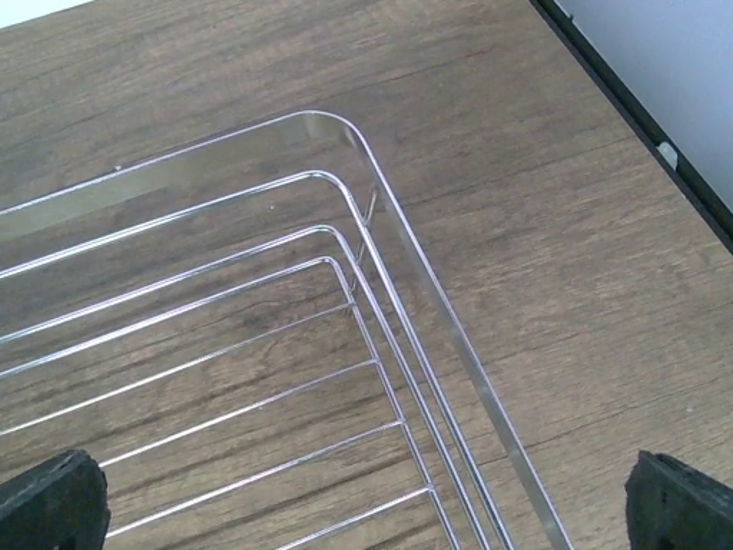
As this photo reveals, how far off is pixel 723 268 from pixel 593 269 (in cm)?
6.8

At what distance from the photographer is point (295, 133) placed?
209 millimetres

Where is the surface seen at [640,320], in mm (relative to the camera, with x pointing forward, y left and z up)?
(285, -140, -23)

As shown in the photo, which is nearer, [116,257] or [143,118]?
[116,257]

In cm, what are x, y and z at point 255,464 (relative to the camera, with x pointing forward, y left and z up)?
(26.0, 5.2, -9.0)

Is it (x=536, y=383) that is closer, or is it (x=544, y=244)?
(x=536, y=383)

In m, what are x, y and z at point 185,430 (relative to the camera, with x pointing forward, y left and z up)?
(0.269, 0.088, -0.076)

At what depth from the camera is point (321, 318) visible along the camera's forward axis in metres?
0.292

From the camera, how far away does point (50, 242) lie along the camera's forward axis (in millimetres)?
320

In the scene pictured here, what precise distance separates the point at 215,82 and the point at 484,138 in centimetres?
18.1

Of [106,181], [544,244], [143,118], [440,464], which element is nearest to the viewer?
[106,181]

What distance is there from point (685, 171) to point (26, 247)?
425mm

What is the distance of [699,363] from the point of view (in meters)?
0.274

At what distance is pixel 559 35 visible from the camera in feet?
1.278

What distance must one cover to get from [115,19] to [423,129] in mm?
246

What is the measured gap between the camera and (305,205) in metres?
0.325

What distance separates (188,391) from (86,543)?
0.643ft

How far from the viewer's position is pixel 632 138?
33.7cm

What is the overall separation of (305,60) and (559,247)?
208 millimetres

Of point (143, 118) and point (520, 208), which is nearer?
point (520, 208)

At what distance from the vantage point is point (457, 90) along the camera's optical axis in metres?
0.360

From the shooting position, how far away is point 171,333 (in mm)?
292

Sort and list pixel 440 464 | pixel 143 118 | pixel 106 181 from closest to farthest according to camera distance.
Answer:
pixel 106 181
pixel 440 464
pixel 143 118
